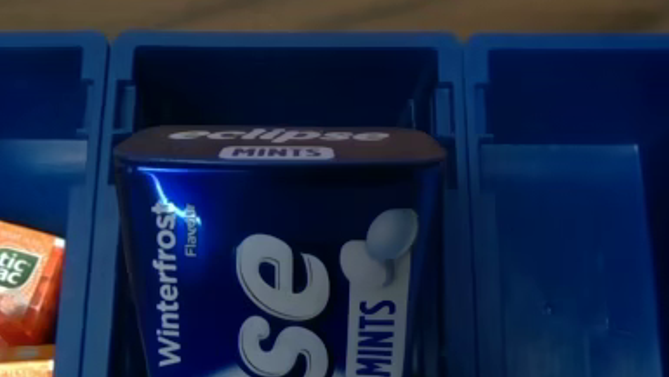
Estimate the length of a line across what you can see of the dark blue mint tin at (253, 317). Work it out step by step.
Real span ~ 3.1 cm
Opposite edges: (139, 317), (410, 317)
Span in the image = 410 - 139 = 271 px
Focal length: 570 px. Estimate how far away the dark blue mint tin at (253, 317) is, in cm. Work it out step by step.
Depth = focal length * real span / span in the image = 570 * 3.1 / 271 = 6.5 cm
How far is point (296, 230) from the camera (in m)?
0.062
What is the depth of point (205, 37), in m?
0.166
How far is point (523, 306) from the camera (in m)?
0.219
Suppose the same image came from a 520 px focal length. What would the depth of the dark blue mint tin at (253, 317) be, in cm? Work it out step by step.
Depth = focal length * real span / span in the image = 520 * 3.1 / 271 = 5.9 cm
